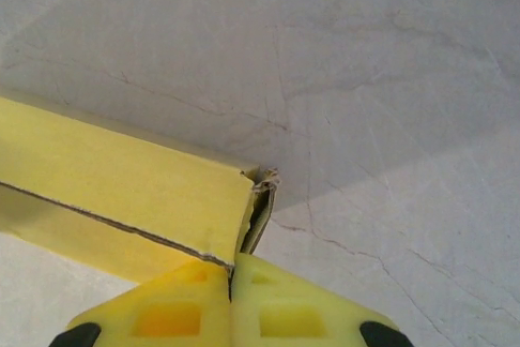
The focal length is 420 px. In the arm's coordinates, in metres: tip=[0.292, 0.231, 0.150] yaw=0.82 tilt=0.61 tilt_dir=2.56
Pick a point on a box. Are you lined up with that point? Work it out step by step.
Box: pixel (67, 172)
Where the gripper would land if lowered straight down: (258, 220)
Error right in the picture ≈ -0.039 m
Error up in the picture ≈ 0.024 m
Picture right, in the arm's axes = (cos(yaw), sin(yaw)) = (cos(0.82), sin(0.82)) = (0.682, 0.731)
Picture up, in the arm's axes = (-sin(yaw), cos(yaw)) = (-0.731, 0.682)
Move = error right × picture right + error up × picture up = -0.039 × (0.682, 0.731) + 0.024 × (-0.731, 0.682) = (-0.044, -0.012) m
New position = tip + move = (0.292, 0.231) + (-0.044, -0.012) = (0.248, 0.219) m
Length of the move = √((-0.044)² + (-0.012)²) = 0.046 m
Lined up (within 0.02 m)? 0.046 ≥ 0.02, so no
